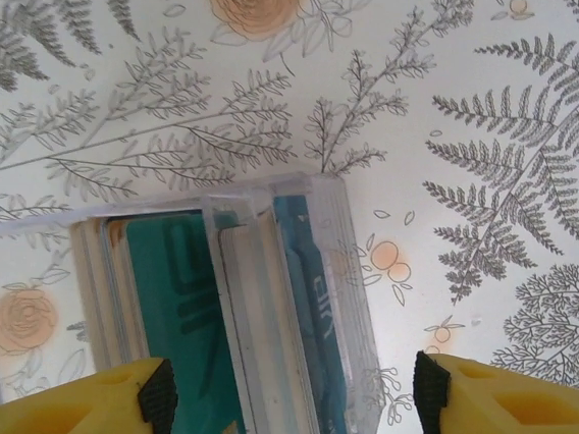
Distance from camera to the spot at (532, 47): does it exceed 0.092 m? yes
how far apart the spot at (513, 80) and the spot at (204, 67)
Use m. Roughly is fine. approximately 0.14 m
I want to know how far the spot at (535, 41) is from the camera. Use m. Roughly is fine. approximately 0.17 m
What's the distance to the spot at (253, 334) from the camera position? Use m. Roughly is fine. approximately 0.11 m
